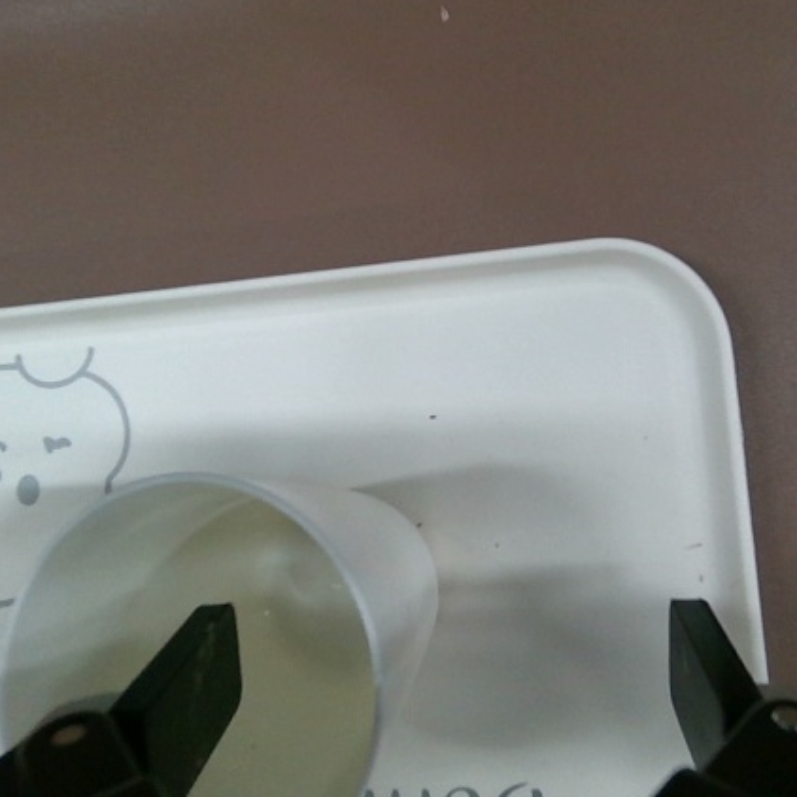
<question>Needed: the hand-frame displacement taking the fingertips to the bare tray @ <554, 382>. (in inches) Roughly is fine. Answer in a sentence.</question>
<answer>The fingertips need to go 1 inch right, 2 inches up and 2 inches forward.</answer>
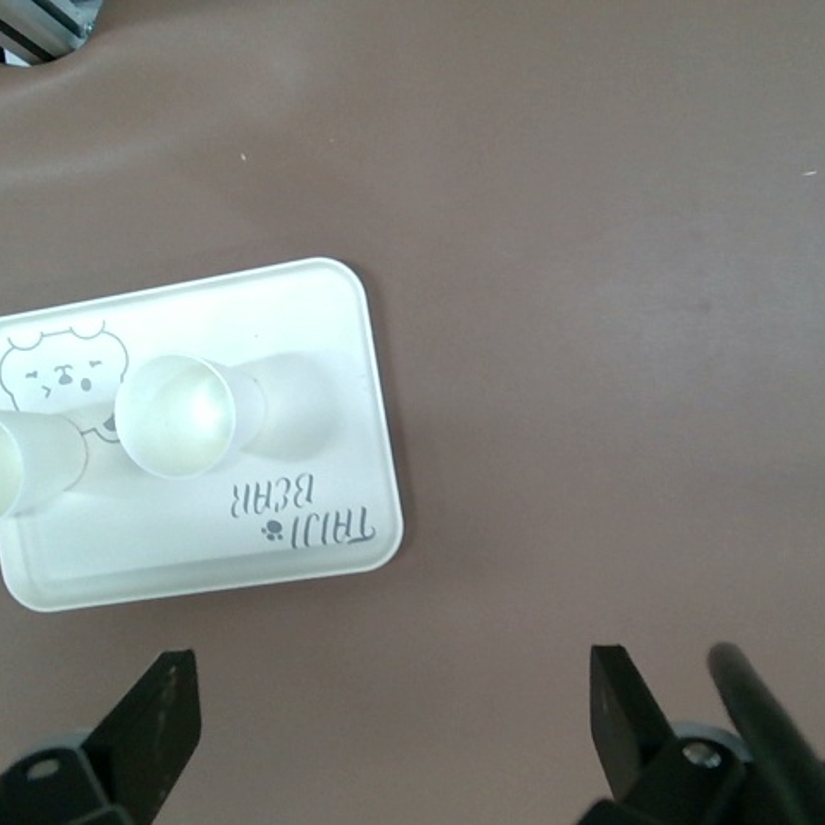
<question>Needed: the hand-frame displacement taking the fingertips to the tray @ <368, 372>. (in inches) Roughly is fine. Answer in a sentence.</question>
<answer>The fingertips need to go 1 inch left, 2 inches up and 12 inches forward.</answer>
